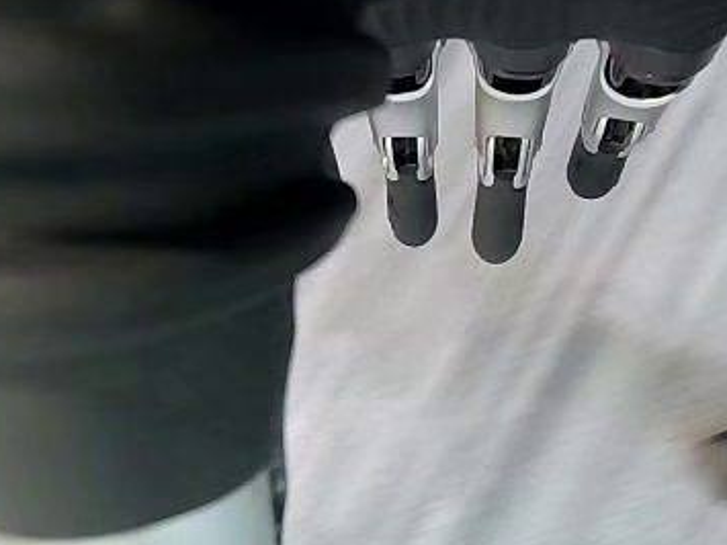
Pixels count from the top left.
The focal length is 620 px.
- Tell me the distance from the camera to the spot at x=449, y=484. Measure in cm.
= 53.4
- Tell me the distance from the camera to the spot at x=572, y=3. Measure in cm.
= 7.7
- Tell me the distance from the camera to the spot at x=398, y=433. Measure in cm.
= 55.0
